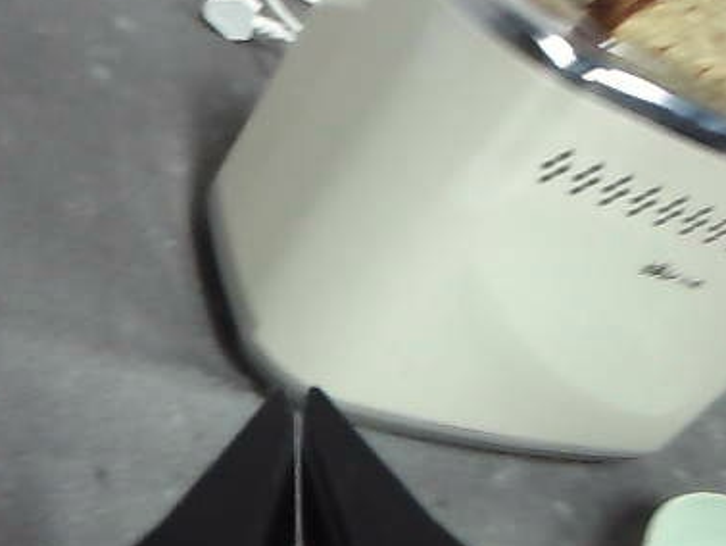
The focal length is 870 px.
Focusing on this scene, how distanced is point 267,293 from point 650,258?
142mm

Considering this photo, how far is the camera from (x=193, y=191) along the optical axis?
0.443m

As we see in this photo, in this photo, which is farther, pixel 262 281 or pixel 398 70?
pixel 262 281

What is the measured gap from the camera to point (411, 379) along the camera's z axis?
0.346 metres

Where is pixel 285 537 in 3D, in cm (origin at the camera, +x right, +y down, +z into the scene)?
(-1.0, 3.3, 11.1)

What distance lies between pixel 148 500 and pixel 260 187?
0.435 ft

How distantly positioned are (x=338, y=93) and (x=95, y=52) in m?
0.238

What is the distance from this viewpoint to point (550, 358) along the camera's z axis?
357mm

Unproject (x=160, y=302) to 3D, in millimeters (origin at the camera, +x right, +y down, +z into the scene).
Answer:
(-86, 13, 368)

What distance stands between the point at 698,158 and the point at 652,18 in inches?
1.93

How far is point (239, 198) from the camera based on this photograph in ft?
1.232

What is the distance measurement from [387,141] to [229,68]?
31.1 centimetres

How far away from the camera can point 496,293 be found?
1.048 ft

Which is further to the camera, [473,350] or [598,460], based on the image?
[598,460]

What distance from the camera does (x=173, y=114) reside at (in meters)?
0.490

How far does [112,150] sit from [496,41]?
236 millimetres

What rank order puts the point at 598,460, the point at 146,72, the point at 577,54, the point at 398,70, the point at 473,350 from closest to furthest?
the point at 577,54 → the point at 398,70 → the point at 473,350 → the point at 598,460 → the point at 146,72

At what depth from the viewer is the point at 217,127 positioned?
505 millimetres

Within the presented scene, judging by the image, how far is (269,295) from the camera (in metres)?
0.338

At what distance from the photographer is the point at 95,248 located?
370 mm

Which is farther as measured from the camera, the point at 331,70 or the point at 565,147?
the point at 331,70

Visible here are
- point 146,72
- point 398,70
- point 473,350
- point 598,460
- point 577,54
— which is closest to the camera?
point 577,54

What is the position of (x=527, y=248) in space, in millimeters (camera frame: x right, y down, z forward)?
(56, -9, 306)
